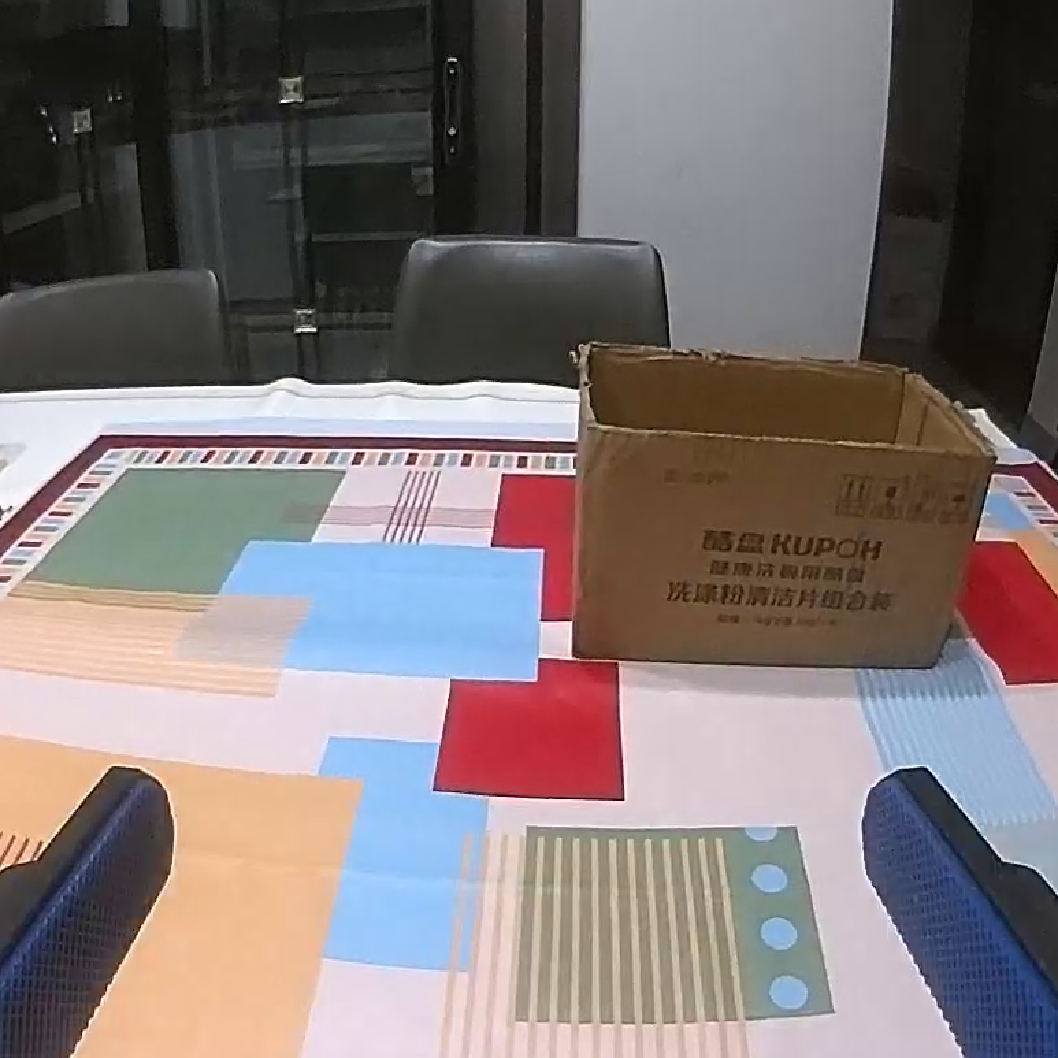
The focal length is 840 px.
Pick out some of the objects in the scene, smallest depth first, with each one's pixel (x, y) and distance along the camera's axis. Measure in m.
1. cardboard box: [731, 509], 0.427 m
2. black chair: [468, 308], 1.116 m

